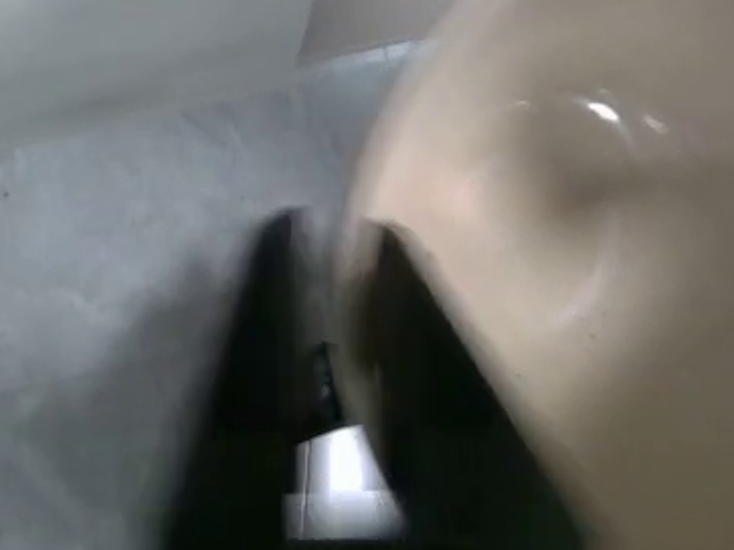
Question: What's the distance between the surface at (490, 168) and the bowl at (646, 237)? [mm]
Answer: They're about 45 millimetres apart.

Question: With the surface at (490, 168) as zero, what's the depth of the surface at (354, 116)? [mm]
Answer: Around 551 millimetres, I think.

Question: What distance separates the bowl at (646, 237) from the camera? [mm]
Answer: 176 millimetres or so.

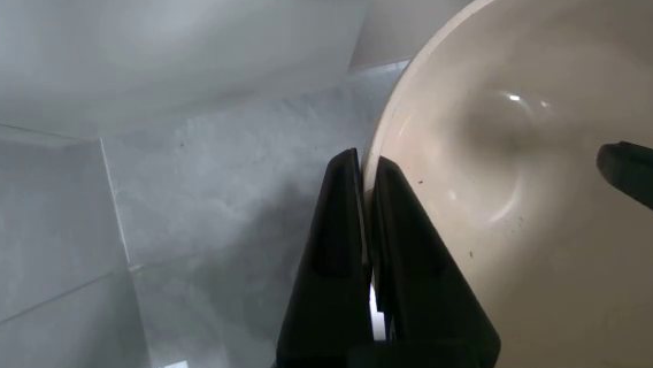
Question: What's the distance between the surface at (534, 332) and the grey floor at (223, 201)? [mm]
Answer: They're about 615 millimetres apart.

Question: With the surface at (597, 285) as zero, what's the depth of the surface at (138, 168)? [mm]
Answer: Around 538 millimetres, I think.

Question: What distance separates the grey floor at (223, 201) from the camera? [mm]
Answer: 699 millimetres or so.

